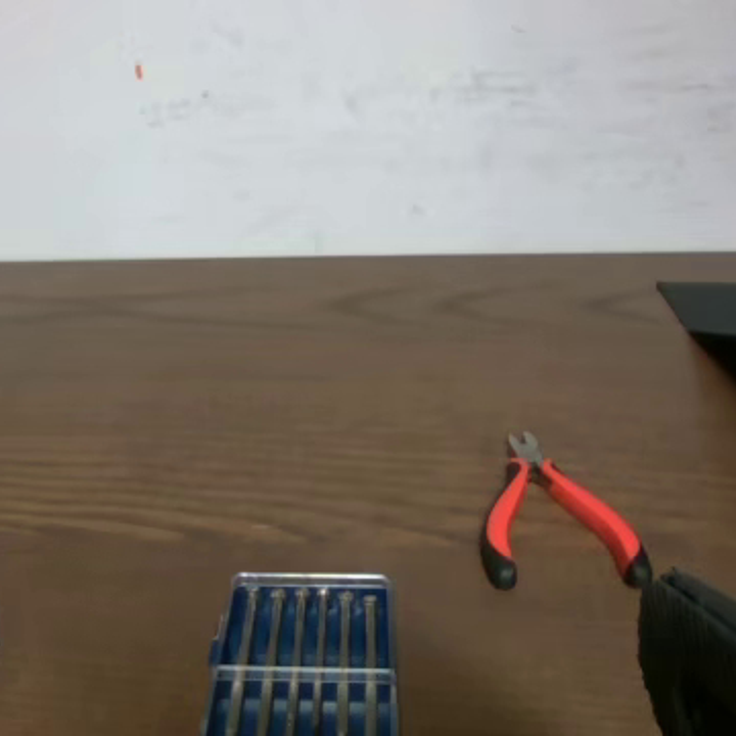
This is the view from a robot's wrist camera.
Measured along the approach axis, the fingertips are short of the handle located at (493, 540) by 16.8 cm.
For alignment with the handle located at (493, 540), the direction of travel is right.
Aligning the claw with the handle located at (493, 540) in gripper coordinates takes 8.0 cm to the right and 13.2 cm down.
